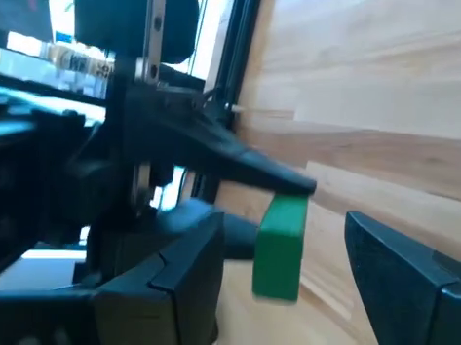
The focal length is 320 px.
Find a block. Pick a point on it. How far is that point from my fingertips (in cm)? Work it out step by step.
Where the fingertips would meet: at (290, 225), depth ≈ 10.9 cm
Block: at (281, 246), depth ≈ 10.5 cm
Forward = object depth - fingertip depth = 10.5 - 10.9 = -0.4 cm
Right of the fingertips ≈ -0.3 cm
Down from the fingertips ≈ 0.6 cm
Distance = sqrt(forward^2 + right^2 + down^2) = sqrt((-0.4)^2 + (-0.3)^2 + 0.6^2) = 0.8 cm
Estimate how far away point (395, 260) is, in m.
0.07
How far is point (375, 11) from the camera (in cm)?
31.9
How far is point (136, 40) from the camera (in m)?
0.14
